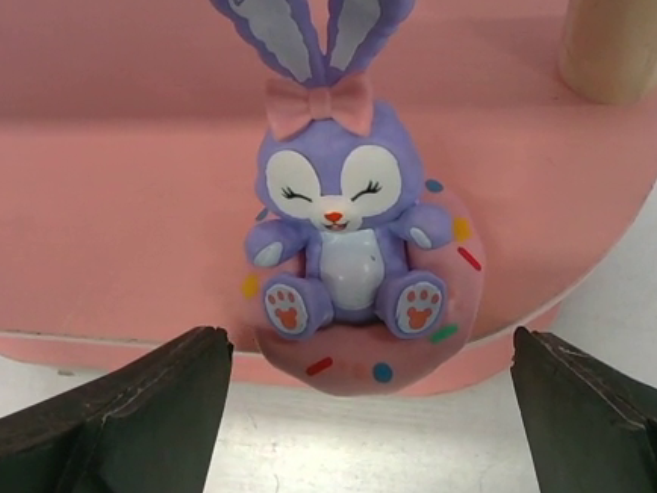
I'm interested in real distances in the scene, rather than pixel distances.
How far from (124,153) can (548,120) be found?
0.412 feet

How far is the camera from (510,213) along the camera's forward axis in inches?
6.08

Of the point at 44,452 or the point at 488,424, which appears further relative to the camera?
the point at 488,424

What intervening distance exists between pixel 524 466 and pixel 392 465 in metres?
0.071

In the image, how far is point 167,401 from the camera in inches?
4.08

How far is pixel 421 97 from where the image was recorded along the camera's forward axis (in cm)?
17.1

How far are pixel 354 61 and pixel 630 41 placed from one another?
73 millimetres

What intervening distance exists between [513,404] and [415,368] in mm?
213

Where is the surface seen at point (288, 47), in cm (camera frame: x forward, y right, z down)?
(11.5, -0.8, -3.8)

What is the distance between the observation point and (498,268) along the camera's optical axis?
5.93 inches

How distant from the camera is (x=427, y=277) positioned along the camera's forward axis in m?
0.127

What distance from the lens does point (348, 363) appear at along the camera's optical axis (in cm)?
13.5

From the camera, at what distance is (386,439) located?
332 mm

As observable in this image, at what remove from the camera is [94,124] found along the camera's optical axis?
192 mm

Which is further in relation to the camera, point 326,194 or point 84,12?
point 84,12

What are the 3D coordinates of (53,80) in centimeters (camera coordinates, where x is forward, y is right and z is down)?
(20.2, -9.1, -5.5)

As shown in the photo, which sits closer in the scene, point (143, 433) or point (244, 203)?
point (143, 433)
